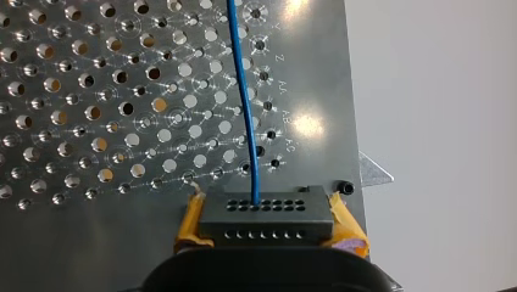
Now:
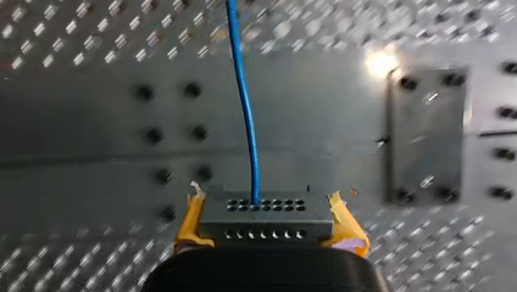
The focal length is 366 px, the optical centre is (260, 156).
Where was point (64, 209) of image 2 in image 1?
out of view
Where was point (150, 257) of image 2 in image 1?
out of view
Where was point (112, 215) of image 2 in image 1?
out of view
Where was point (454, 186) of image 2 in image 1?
out of view
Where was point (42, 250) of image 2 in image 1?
out of view
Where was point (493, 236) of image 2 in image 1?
out of view
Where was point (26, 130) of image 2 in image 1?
out of view
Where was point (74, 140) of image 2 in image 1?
out of view
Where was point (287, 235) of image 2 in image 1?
moved
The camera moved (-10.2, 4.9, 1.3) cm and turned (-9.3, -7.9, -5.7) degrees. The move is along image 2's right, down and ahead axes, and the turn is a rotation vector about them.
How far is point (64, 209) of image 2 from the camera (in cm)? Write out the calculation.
Same point in image 1: out of view, so can't triangulate
Estimated depth ~ 26.4 cm
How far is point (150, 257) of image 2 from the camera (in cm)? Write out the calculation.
Same point in image 1: out of view, so can't triangulate
Estimated depth ~ 27.6 cm
